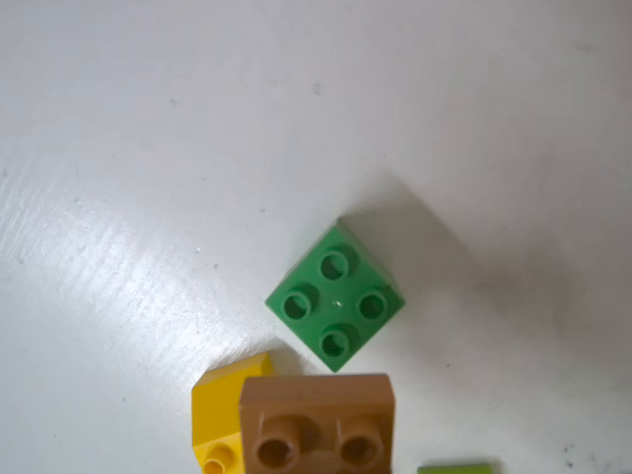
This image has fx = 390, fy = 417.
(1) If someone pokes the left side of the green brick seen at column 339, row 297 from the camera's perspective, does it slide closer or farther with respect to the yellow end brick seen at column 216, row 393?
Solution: farther
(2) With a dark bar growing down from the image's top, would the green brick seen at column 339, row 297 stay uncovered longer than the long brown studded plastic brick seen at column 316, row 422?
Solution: no
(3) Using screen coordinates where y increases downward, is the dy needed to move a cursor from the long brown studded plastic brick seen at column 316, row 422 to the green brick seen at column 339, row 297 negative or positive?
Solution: negative
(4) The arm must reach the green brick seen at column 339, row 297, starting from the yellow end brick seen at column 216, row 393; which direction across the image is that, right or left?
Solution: right
